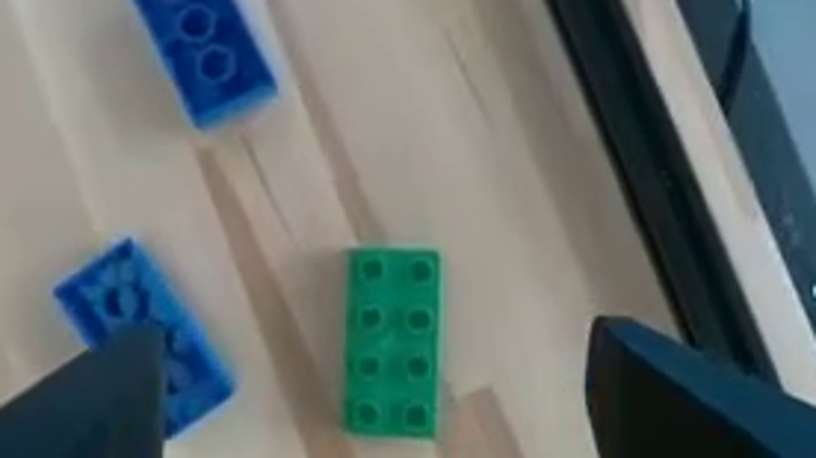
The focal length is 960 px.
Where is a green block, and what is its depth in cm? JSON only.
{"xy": [394, 341], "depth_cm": 32.4}
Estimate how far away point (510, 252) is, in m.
0.346
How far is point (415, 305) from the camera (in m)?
0.322
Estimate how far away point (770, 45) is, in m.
1.205
